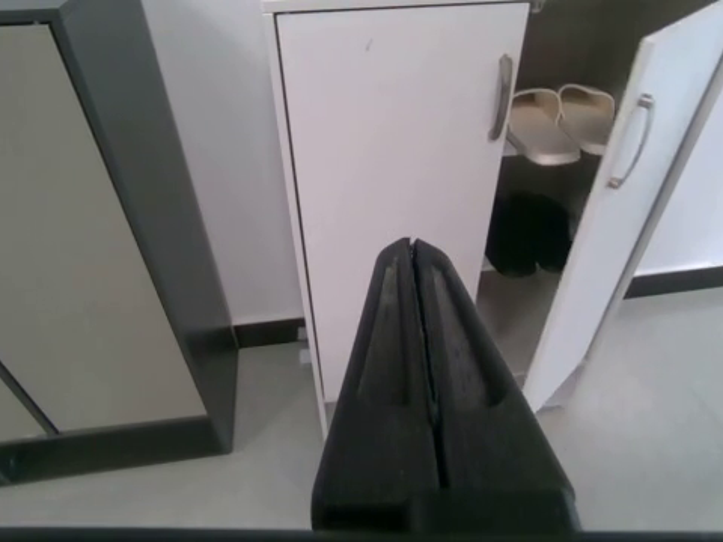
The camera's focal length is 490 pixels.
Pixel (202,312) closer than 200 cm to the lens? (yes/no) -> Yes.
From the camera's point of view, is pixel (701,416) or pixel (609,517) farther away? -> Pixel (701,416) is further.
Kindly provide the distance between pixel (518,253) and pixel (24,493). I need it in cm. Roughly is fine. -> About 88 cm.
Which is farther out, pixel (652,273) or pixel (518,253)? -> Pixel (652,273), I'd say.
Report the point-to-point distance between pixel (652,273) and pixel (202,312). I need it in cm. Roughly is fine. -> The distance is about 93 cm.
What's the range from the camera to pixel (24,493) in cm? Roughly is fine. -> Roughly 80 cm.
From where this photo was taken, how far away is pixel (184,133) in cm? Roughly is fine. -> 73 cm, roughly.
